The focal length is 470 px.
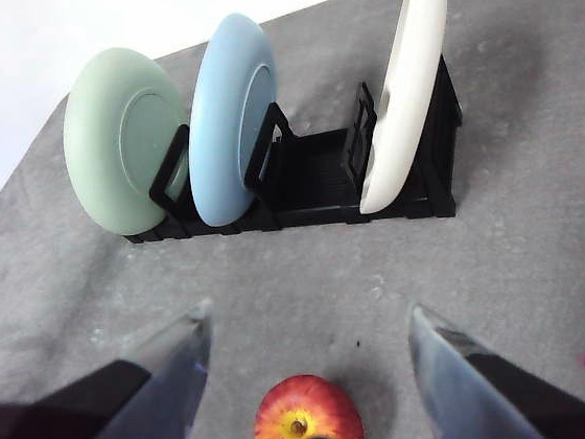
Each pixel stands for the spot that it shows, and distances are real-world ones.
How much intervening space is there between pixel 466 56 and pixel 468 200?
7.35 inches

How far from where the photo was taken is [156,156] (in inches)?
20.65

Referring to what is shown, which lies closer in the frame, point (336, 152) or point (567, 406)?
point (567, 406)

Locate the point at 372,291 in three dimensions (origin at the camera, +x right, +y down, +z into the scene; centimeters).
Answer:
(6.8, 6.1, 39.9)

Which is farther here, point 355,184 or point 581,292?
point 355,184

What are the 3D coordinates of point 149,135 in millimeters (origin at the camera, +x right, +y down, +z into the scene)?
(-152, -90, 512)

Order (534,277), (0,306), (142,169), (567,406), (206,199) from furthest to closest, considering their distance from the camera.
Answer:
(0,306)
(142,169)
(206,199)
(534,277)
(567,406)

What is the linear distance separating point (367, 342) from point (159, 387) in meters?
0.300

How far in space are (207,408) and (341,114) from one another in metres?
0.345

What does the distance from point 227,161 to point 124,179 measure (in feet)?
0.448

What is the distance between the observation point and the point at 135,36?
34.09 inches

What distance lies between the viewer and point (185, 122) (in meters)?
0.577

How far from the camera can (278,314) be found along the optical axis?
0.433 meters

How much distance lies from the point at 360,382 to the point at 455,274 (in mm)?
113

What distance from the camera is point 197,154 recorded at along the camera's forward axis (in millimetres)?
371

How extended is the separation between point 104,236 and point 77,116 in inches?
10.02

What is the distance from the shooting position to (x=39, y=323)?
1.993 ft

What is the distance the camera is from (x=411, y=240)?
0.407 m

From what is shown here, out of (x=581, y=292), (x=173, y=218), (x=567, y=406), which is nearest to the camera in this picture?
(x=567, y=406)

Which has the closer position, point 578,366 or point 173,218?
point 578,366

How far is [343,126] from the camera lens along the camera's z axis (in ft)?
1.761

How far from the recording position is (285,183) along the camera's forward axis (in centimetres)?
51.0

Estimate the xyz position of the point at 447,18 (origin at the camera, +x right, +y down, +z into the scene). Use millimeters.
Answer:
(182, -235, 550)
